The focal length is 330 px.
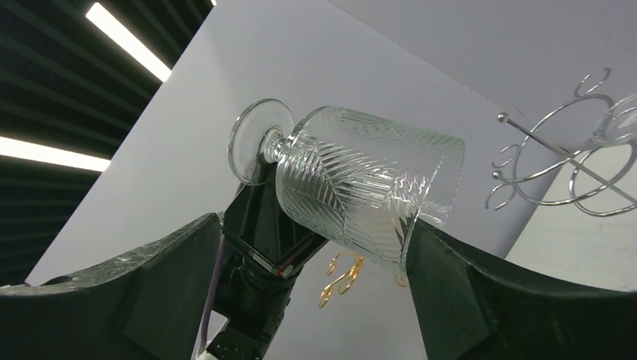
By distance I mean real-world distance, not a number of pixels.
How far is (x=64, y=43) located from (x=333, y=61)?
1.42 meters

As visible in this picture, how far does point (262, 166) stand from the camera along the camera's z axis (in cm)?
21.4

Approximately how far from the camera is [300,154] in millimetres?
164

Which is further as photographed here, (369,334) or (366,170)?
(369,334)

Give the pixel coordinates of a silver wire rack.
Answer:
[560, 157]

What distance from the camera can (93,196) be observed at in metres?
0.79

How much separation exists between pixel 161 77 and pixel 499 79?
2.05 m

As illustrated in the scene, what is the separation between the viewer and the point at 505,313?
69mm

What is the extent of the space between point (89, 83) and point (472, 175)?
1873mm

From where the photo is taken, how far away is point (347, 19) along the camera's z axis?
0.81m

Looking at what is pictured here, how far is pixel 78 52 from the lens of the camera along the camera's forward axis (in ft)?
5.12

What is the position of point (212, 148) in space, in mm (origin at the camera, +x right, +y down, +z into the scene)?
(-252, -76, 790)

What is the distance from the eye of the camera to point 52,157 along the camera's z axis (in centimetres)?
170.3

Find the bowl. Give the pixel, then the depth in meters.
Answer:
(360,191), 0.145 meters

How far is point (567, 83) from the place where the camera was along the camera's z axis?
60.6 cm

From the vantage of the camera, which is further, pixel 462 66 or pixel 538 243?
pixel 462 66

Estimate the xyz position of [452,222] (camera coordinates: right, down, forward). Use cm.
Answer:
(32.9, 10.3, 78.4)

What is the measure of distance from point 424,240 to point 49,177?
7.212 ft

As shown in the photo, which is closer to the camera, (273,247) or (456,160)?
(456,160)
